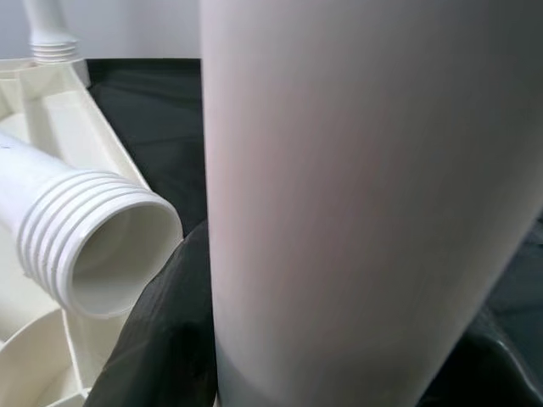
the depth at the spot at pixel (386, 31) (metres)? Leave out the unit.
0.038
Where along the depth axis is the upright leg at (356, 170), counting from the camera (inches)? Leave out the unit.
1.8
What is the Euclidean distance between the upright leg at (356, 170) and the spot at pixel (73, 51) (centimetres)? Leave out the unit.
54.6
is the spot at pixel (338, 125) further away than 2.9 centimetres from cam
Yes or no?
yes
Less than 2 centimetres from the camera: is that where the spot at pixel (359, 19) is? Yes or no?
no
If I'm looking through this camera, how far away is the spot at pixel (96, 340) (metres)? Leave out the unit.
0.133
